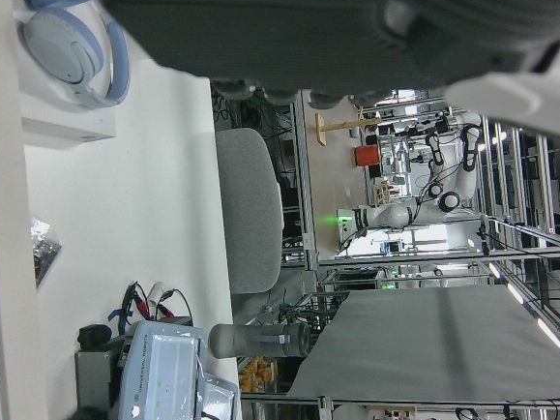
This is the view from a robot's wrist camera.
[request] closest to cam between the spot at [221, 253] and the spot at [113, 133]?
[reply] spot at [113, 133]
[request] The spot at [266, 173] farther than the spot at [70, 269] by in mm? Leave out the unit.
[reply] 456
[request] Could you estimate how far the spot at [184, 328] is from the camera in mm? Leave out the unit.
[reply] 791
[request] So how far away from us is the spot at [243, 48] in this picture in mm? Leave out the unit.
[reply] 93
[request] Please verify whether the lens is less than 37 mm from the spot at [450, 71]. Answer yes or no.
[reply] No
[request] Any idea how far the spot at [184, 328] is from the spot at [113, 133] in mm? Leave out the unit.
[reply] 355
